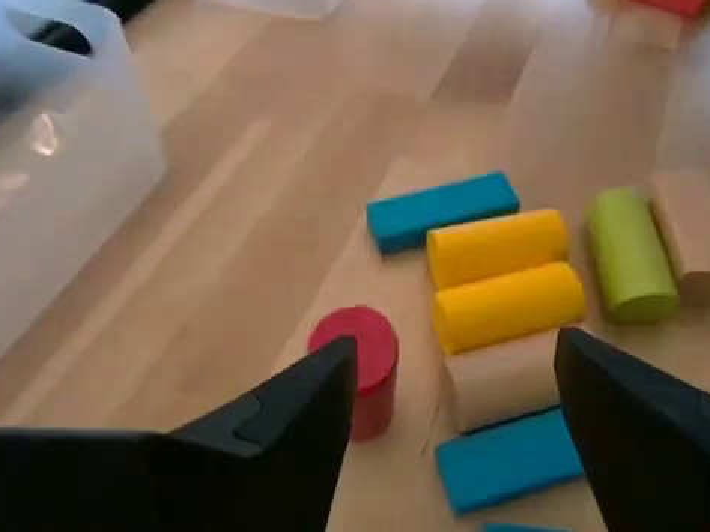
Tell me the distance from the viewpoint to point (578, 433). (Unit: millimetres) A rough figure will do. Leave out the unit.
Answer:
89
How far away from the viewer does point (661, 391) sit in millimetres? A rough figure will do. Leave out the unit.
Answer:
69
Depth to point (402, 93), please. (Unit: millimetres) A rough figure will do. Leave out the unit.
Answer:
314
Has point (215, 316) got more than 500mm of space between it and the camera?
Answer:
no
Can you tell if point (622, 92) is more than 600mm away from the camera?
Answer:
no
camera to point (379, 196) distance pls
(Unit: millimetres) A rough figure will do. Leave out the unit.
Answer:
268
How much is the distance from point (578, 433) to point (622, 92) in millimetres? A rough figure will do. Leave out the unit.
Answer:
291
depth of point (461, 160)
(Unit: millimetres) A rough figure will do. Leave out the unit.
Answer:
279
